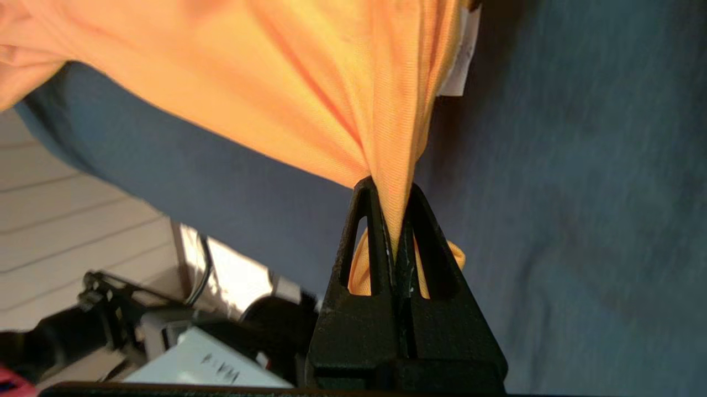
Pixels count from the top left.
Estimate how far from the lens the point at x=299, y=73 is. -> About 152 millimetres.
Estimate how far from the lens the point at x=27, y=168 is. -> About 1083 millimetres.
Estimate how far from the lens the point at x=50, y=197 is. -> About 1150 millimetres.
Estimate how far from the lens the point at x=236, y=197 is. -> About 274 millimetres.
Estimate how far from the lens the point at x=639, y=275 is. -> About 123 millimetres.
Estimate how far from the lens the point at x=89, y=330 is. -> About 560 millimetres.
